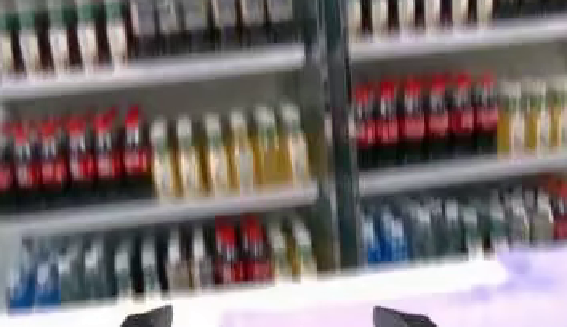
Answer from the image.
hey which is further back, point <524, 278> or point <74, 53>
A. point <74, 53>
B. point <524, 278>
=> A.
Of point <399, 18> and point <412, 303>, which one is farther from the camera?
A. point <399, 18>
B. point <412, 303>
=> A.
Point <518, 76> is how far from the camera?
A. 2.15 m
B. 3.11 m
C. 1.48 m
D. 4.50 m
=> C.
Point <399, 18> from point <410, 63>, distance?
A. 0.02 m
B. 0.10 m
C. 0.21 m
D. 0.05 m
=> C.
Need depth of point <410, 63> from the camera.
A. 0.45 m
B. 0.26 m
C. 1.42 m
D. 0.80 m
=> C.
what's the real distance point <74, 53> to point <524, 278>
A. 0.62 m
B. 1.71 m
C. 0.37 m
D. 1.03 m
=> D.
